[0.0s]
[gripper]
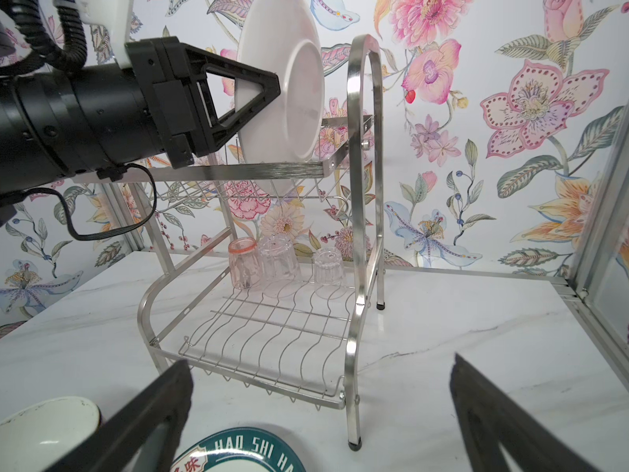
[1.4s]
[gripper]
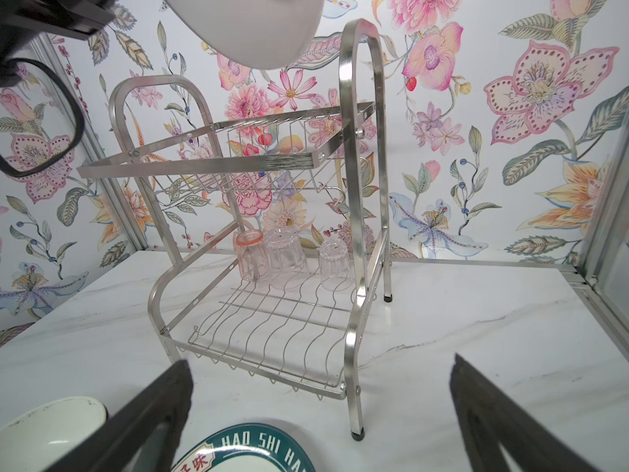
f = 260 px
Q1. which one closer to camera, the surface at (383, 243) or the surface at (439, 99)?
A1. The surface at (383, 243).

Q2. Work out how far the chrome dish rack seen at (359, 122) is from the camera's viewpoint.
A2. 23.3 centimetres.

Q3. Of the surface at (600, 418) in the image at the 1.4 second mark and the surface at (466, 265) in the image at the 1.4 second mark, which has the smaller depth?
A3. The surface at (600, 418) in the image at the 1.4 second mark.

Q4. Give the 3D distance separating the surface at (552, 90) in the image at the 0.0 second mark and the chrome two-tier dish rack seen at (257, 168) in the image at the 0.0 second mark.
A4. 52.5 centimetres.

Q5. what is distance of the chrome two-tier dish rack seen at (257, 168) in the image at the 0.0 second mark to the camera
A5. 20.9 centimetres.

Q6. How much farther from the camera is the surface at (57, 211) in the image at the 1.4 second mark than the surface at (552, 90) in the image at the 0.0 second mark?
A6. 28.2 centimetres.

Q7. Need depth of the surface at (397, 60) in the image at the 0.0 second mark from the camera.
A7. 47.7 centimetres.

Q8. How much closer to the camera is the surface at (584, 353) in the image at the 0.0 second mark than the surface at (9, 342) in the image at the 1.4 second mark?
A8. 19.3 centimetres.

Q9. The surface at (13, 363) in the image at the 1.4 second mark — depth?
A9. 53.3 centimetres.

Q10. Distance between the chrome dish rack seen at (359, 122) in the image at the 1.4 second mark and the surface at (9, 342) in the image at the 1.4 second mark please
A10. 83.6 centimetres.

